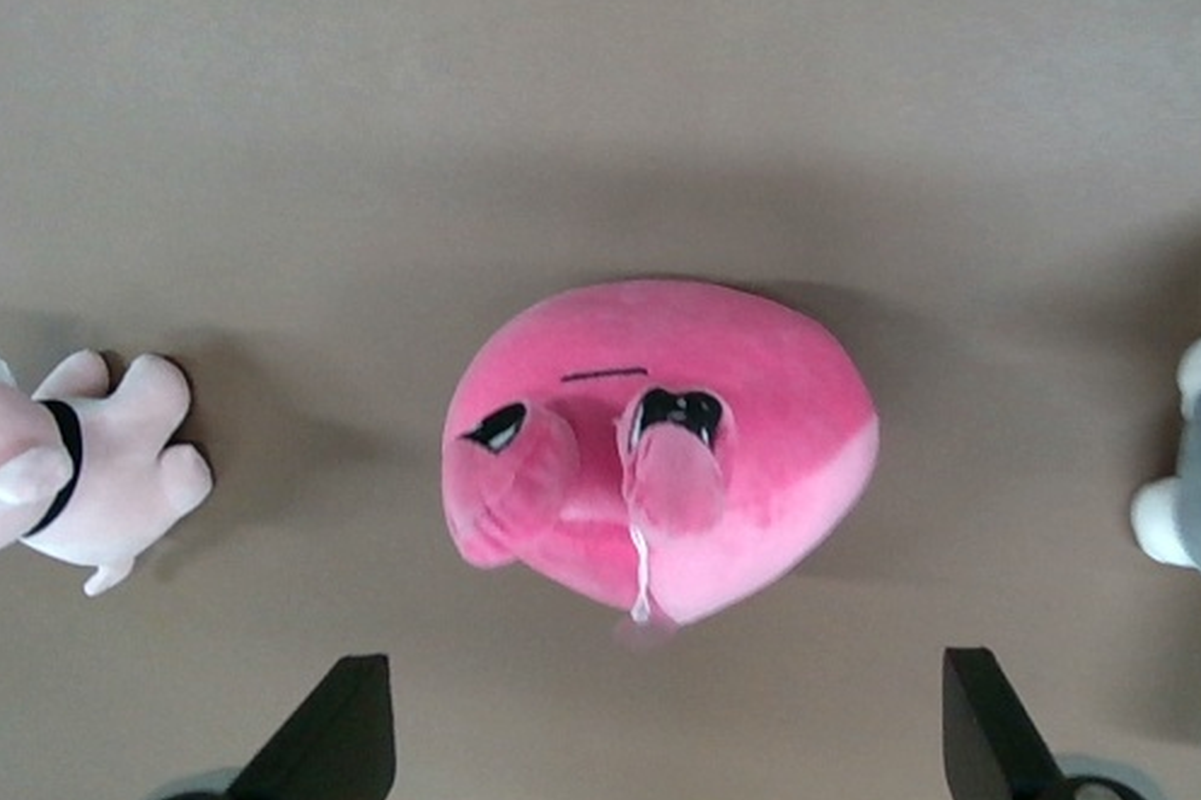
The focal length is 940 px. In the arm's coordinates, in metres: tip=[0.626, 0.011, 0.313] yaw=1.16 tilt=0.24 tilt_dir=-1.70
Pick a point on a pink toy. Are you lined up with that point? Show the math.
Pink toy: pixel (658, 443)
Where the gripper would land: (827, 370)
Gap right in the image: about -0.041 m
Gap up in the image: about -0.001 m
Image right, in the arm's axes = (cos(yaw), sin(yaw)) = (cos(1.16), sin(1.16)) = (0.399, 0.917)
Image up, in the arm's axes = (-sin(yaw), cos(yaw)) = (-0.917, 0.399)
Move = gap right * image right + gap up * image up = -0.041 * (0.399, 0.917) + (-0.001) * (-0.917, 0.399) = (-0.015, -0.038) m
New position = tip + move = (0.626, 0.011) + (-0.015, -0.038) = (0.611, -0.027) m
Length of the move = sqrt((-0.015)^2 + (-0.038)^2) = 0.041 m
Lined up (within 0.02 m)? 0.041 >= 0.02, so no
